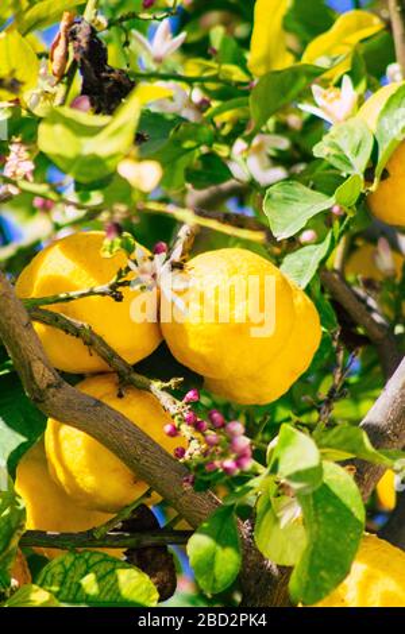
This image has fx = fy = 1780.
> Which would the camera see as farther away: the yellowing leaf seen at [343, 39] or the tree branch seen at [104, 540]?
the yellowing leaf
> Would you say the ripe lemon seen at [91, 310] is wider than 10 centimetres? Reply YES or NO.
NO
> Depth reading at the ripe lemon seen at [91, 310]? Write numbers in words.
eighty-eight centimetres
> How far away from the viewer does the cluster of lemon seen at [192, 340] sit? Write numbers in words.
eighty-seven centimetres
